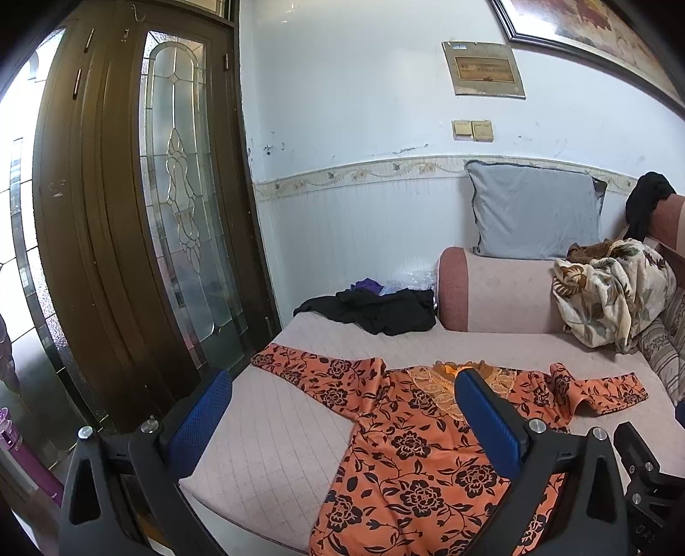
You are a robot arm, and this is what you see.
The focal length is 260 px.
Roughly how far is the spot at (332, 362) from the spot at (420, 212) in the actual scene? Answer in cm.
about 68.3 centimetres
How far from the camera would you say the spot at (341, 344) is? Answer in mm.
about 773 millimetres
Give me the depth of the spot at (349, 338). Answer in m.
about 0.793 metres
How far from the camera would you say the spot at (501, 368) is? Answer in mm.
about 546 millimetres
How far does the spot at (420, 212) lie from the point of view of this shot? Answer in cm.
about 99.1 centimetres
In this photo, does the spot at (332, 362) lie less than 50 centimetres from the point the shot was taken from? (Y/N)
N
